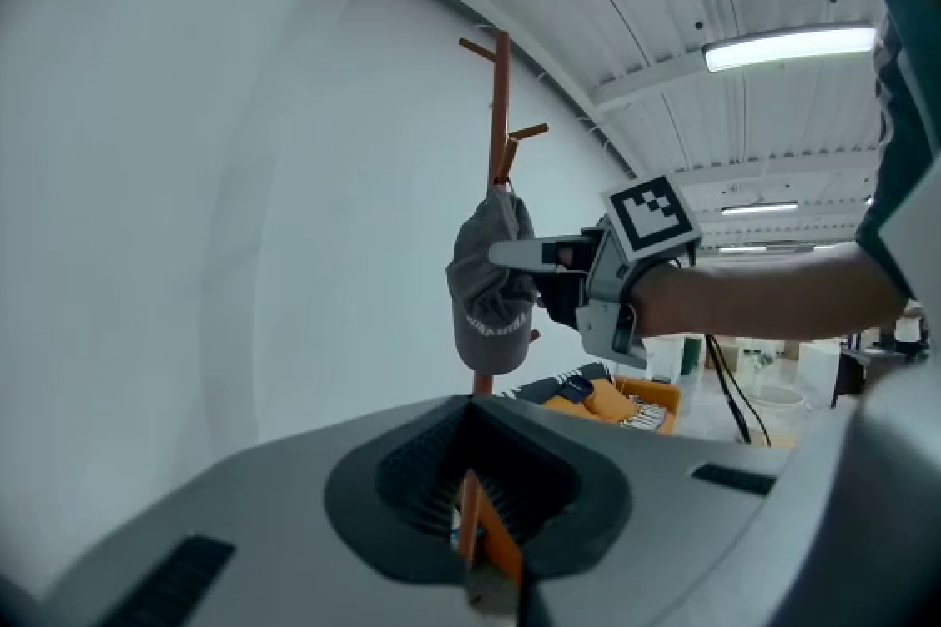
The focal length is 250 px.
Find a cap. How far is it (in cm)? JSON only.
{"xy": [489, 299], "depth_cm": 30.2}
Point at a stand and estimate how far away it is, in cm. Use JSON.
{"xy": [501, 125], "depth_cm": 41.0}
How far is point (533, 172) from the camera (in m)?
1.380
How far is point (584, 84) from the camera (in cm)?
158.0
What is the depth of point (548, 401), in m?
1.305
